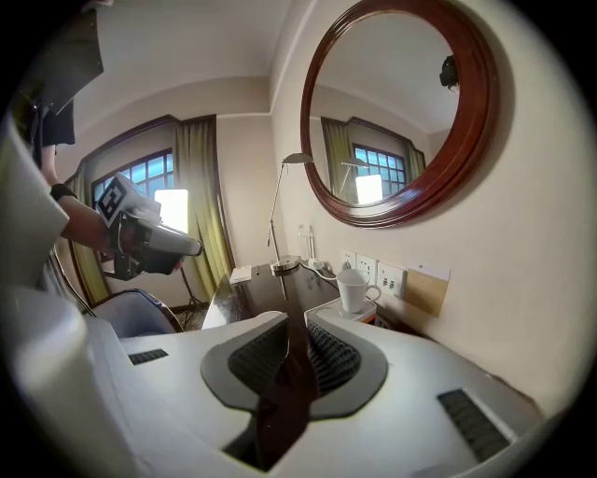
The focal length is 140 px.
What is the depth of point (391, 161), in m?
0.268
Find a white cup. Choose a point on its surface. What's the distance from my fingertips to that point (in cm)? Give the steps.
Where the fingertips would meet: at (291, 308), depth ≈ 10.7 cm
White cup: at (353, 281), depth ≈ 35.8 cm
Forward = object depth − fingertip depth = 35.8 − 10.7 = 25.1 cm
Right of the fingertips ≈ 14.9 cm
Down from the fingertips ≈ 5.3 cm
Total distance = √(forward² + right² + down²) = √(25.1² + 14.9² + 5.3²) = 29.7 cm
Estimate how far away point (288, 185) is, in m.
1.096
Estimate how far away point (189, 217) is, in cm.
122.8
